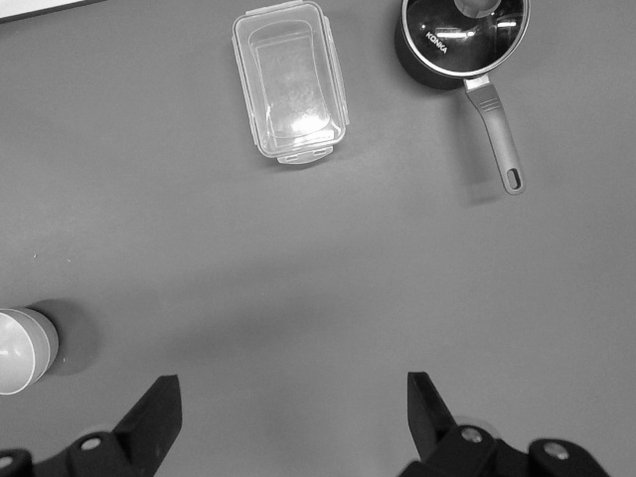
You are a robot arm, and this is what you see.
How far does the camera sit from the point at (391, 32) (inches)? Close to 23.4 inches.
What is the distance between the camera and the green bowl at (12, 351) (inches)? Roughly 24.3 inches from the viewpoint.
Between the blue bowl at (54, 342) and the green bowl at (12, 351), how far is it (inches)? Estimated: 2.5 inches.
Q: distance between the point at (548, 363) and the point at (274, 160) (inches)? That's roughly 22.2 inches.
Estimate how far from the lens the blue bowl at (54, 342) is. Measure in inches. The depth is 24.5 inches.
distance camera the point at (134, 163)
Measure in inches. The camera is 24.6 inches from the point at (134, 163).
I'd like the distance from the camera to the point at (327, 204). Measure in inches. 24.5 inches or so.
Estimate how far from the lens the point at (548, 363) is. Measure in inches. The point at (548, 363) sits about 25.1 inches away.
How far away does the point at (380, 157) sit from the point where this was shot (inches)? I'd estimate 24.1 inches.
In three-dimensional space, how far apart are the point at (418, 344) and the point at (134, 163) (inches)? 21.9 inches or so.
